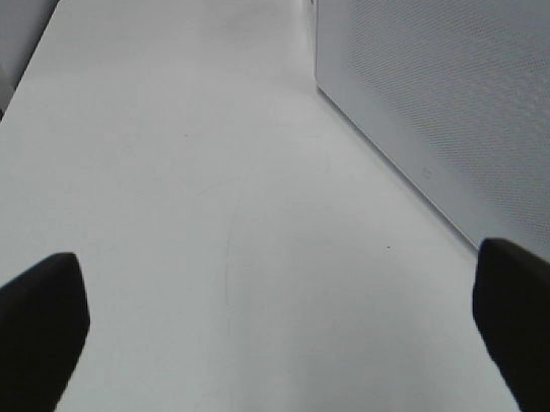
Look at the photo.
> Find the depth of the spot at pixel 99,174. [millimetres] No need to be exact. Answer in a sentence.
The camera sees the spot at pixel 99,174 at a depth of 485mm.
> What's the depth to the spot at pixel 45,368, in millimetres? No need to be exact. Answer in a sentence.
The spot at pixel 45,368 is at a depth of 105mm.
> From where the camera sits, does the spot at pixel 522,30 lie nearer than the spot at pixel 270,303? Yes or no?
Yes.
